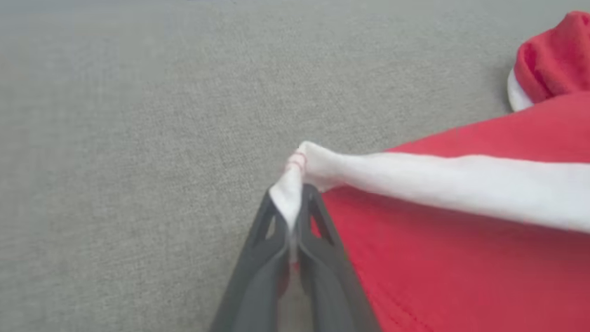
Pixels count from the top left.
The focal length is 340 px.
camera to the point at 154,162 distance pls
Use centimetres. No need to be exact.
Approximately 17 centimetres.

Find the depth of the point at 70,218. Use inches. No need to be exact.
Approximately 6 inches.

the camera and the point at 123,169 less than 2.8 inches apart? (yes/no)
No.

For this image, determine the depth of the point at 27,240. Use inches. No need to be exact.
Approximately 5 inches.

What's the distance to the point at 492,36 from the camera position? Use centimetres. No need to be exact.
Approximately 30 centimetres.

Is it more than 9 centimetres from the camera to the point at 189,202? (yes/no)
Yes.

